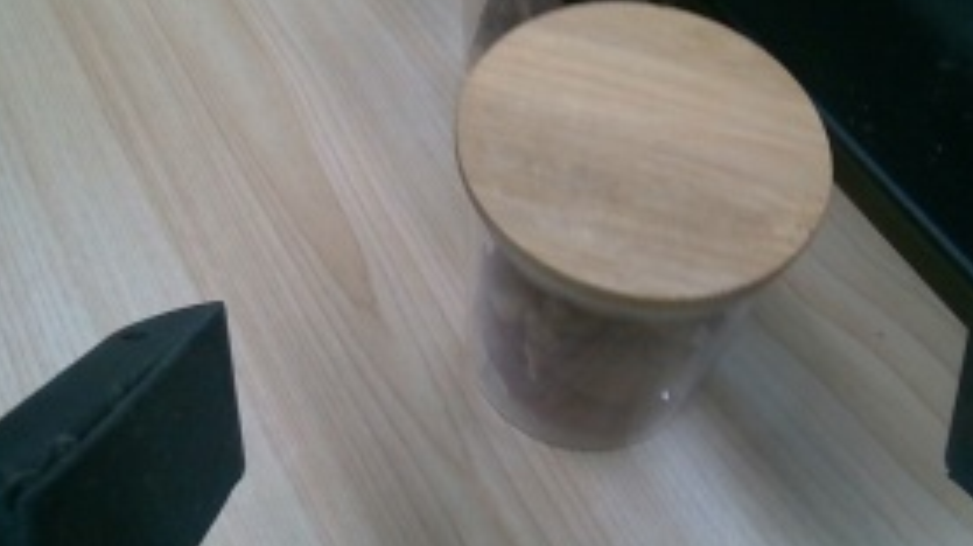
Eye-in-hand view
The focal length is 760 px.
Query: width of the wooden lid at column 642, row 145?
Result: 0.065 m.
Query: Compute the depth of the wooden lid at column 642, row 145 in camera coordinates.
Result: 0.134 m.
